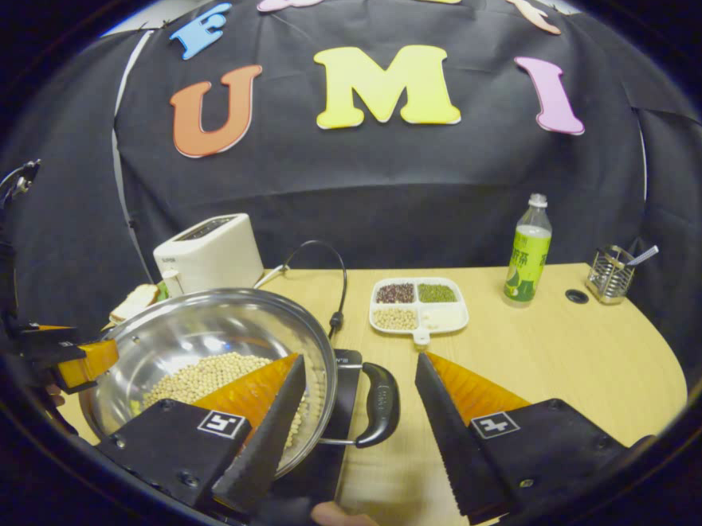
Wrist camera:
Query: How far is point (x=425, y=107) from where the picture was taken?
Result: 500 mm
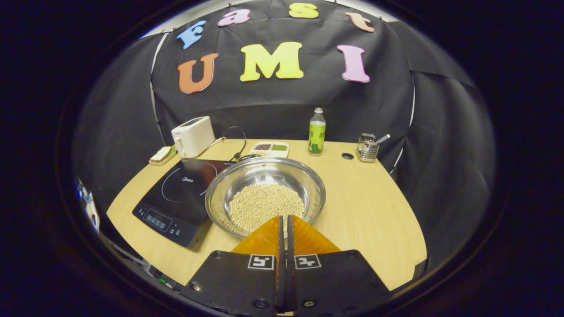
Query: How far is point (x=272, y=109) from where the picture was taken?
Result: 747 mm
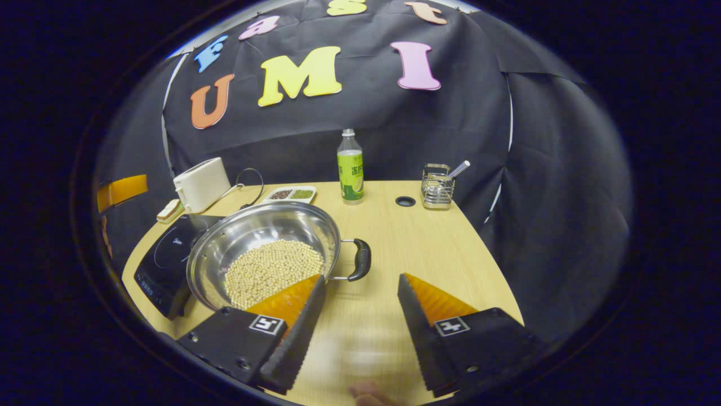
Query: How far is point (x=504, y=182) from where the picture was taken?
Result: 652 mm
